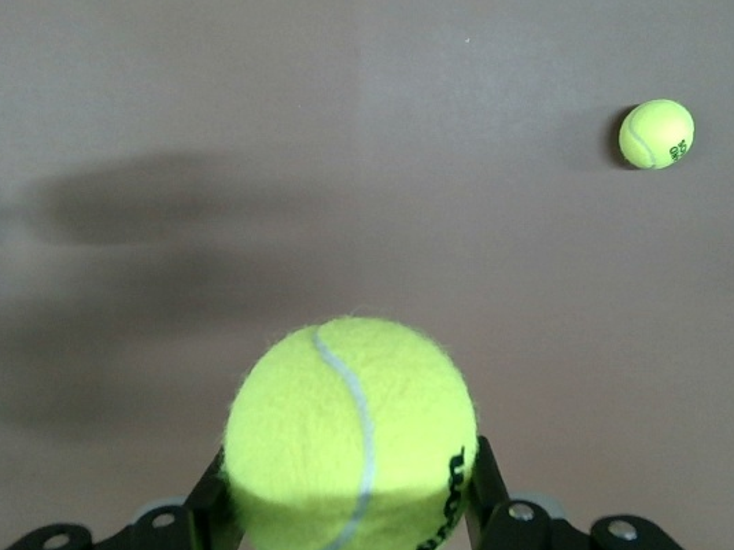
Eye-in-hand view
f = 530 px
Out of the spot at pixel (419,510) and the spot at pixel (14,502), the one further from the camera is the spot at pixel (14,502).
The direct distance between the spot at pixel (431,244) and the spot at pixel (530,218) works out to 11.2cm.
For the spot at pixel (431,244) versus the spot at pixel (139,536), the deeper object is the spot at pixel (431,244).
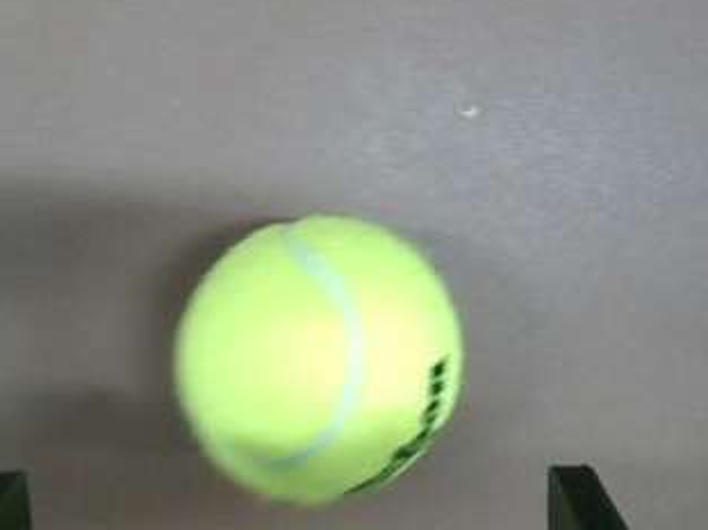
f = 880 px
Out of the spot at pixel (399,437) and the spot at pixel (199,196), the one further from the camera is the spot at pixel (199,196).
The direct distance between the spot at pixel (656,167) and the spot at pixel (199,196) works out to 13.2cm.
